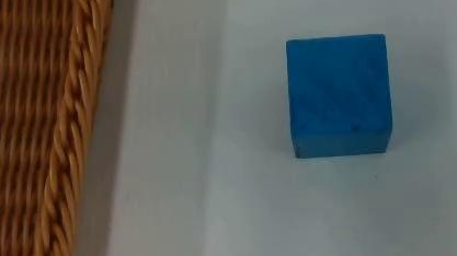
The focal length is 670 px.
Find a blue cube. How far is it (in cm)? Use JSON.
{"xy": [338, 94], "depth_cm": 32.1}
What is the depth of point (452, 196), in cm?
36.1
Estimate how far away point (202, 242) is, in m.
0.36
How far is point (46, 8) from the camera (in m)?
0.38
